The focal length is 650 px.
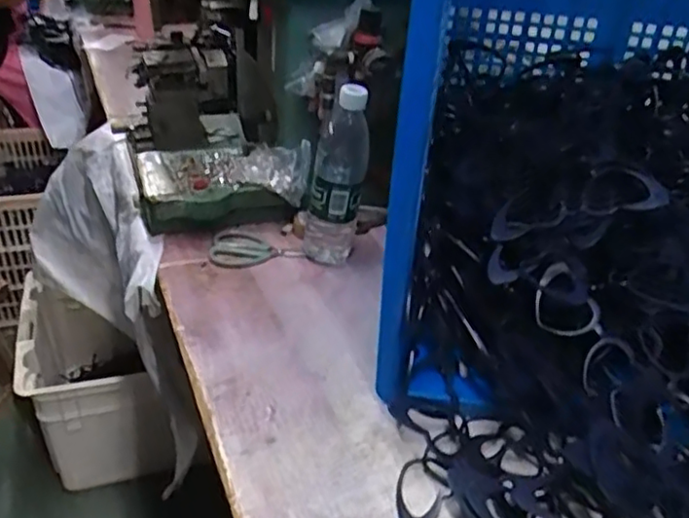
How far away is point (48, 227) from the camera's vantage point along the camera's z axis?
131.0 centimetres

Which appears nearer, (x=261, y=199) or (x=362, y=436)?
(x=362, y=436)

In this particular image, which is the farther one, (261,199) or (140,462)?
(140,462)

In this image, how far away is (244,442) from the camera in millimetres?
603

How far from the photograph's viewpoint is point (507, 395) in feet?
1.894

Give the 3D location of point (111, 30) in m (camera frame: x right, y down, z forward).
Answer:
(-0.654, -0.640, 1.830)

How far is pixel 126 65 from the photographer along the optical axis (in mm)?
1442

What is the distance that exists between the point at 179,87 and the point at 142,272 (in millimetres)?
371

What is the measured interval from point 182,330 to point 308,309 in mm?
154

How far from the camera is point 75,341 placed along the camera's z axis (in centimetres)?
162.1

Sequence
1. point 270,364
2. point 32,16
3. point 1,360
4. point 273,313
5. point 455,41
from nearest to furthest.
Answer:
1. point 270,364
2. point 273,313
3. point 455,41
4. point 1,360
5. point 32,16

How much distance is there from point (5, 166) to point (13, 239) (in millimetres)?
464

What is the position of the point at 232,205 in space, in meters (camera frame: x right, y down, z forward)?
(-0.152, -0.072, 0.880)

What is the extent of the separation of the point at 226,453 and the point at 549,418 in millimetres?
295

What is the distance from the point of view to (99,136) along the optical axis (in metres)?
1.139

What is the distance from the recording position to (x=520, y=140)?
2.249 ft

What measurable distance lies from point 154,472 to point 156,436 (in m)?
0.104

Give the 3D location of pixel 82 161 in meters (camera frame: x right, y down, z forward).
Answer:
(-0.475, -0.177, 1.181)

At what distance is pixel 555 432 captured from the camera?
594 millimetres

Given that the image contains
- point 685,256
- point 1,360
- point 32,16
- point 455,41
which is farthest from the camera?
point 32,16

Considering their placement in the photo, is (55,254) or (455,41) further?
(55,254)

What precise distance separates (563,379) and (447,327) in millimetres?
129

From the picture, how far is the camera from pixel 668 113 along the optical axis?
713mm
